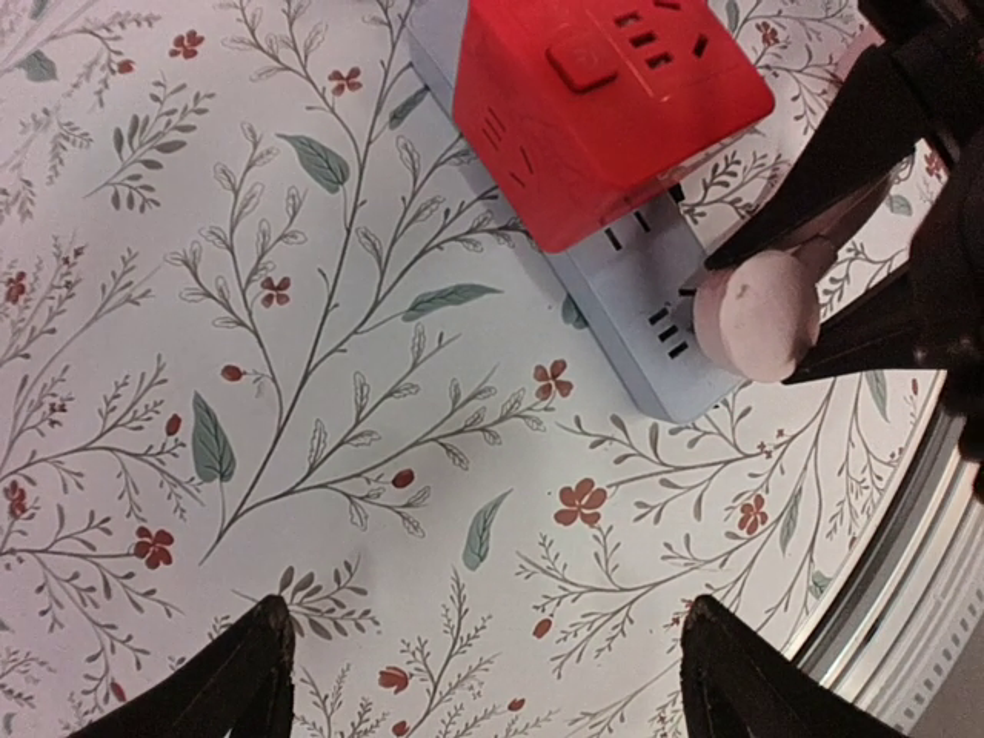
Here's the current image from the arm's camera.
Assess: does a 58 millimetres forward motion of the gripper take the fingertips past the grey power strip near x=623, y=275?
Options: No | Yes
No
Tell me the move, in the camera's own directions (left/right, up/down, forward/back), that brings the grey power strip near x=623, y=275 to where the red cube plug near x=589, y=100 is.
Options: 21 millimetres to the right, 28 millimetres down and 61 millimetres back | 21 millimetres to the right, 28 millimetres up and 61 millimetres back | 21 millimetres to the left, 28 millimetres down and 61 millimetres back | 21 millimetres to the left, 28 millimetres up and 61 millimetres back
21 millimetres to the left, 28 millimetres up and 61 millimetres back
